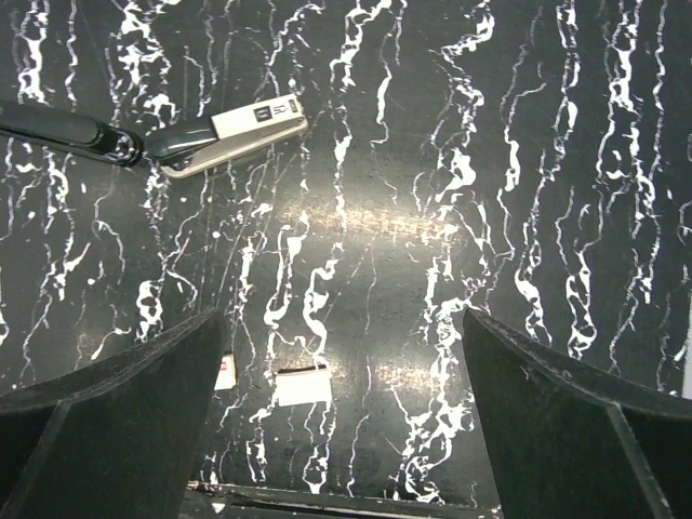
My fingers vs the stapler seen at column 190, row 146: how far apart, left to right, in cm?
13.7 centimetres to the left.
For this image, determine the depth of the stapler seen at column 190, row 146. Give it in cm.
37.5 centimetres.
